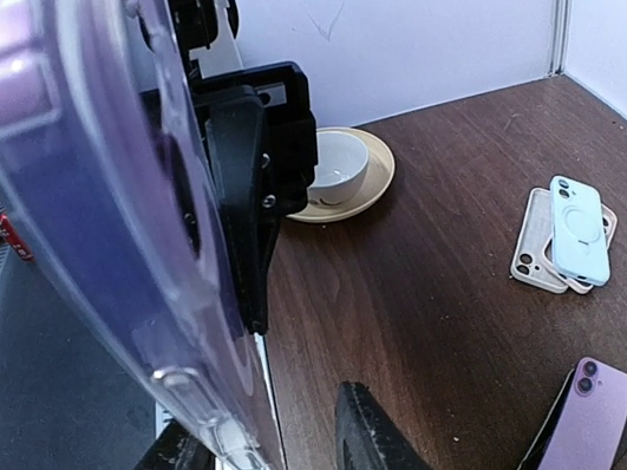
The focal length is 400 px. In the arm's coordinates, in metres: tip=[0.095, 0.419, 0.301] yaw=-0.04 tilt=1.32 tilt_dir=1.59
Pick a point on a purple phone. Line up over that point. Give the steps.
Purple phone: at (576, 443)
Where the gripper would land: below the image
Offset right in the image ≈ 0.202 m
Offset up in the image ≈ 0.000 m
Image right, in the arm's axes = (cos(yaw), sin(yaw)) = (cos(-0.04), sin(-0.04)) = (0.999, -0.040)
Image up, in the arm's axes = (-sin(yaw), cos(yaw)) = (0.040, 0.999)
Move = offset right · image right + offset up · image up = 0.202 · (0.999, -0.040) + 0.000 · (0.040, 0.999) = (0.202, -0.008) m
Target = tip + move = (0.095, 0.419) + (0.202, -0.008) = (0.297, 0.411) m
Length of the move = √(0.202² + (-0.008)²) = 0.202 m
Lined up to begin with (within 0.02 m)? 0.202 ≥ 0.02, so no
